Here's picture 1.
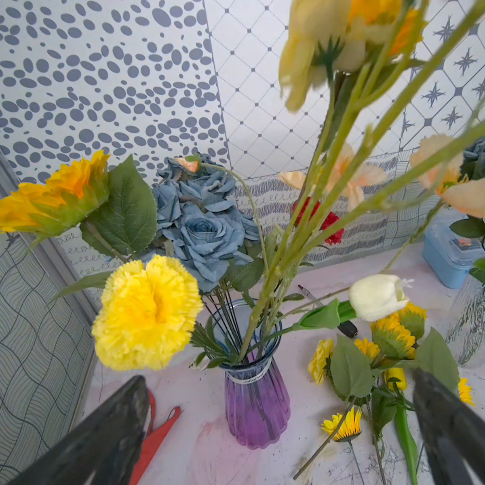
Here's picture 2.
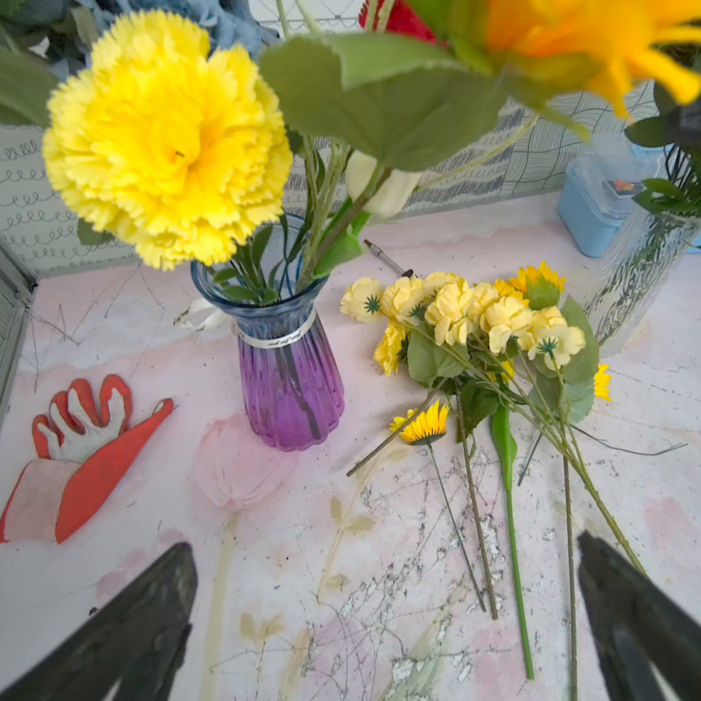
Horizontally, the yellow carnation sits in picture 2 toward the left.
